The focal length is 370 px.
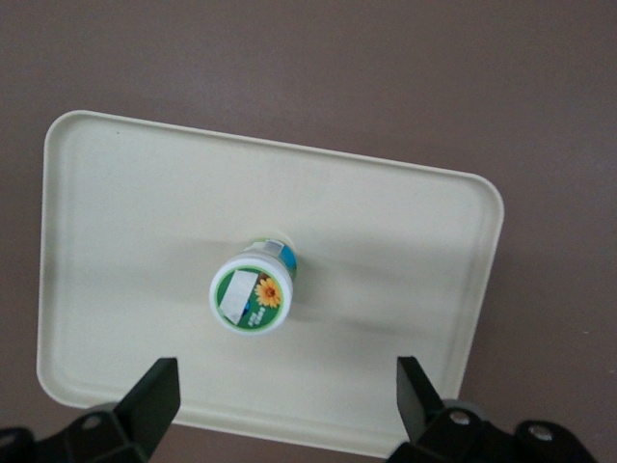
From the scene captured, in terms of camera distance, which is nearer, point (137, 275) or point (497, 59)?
point (497, 59)

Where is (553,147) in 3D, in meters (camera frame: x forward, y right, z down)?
(0.304, 0.199, -0.070)

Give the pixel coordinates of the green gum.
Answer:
(251, 288)

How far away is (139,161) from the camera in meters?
0.313

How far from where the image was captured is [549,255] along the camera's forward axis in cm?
31.9

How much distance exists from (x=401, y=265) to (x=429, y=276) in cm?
2.6

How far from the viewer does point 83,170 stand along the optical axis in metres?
0.315

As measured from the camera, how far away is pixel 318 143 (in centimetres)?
30.9

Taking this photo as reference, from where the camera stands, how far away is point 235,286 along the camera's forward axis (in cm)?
24.5

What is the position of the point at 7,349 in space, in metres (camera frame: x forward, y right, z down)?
(0.345, -0.287, 0.110)

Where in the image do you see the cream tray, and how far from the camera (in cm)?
(385, 241), 31.9 cm

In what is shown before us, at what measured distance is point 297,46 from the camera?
29.7 centimetres

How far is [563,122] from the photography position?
30.1 centimetres

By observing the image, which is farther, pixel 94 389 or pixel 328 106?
pixel 94 389

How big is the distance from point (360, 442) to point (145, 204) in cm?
29.5

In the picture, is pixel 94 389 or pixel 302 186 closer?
pixel 302 186

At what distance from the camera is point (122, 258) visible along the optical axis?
0.327m

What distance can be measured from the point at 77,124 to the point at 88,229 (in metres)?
0.089

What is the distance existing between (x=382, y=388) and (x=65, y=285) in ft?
0.995
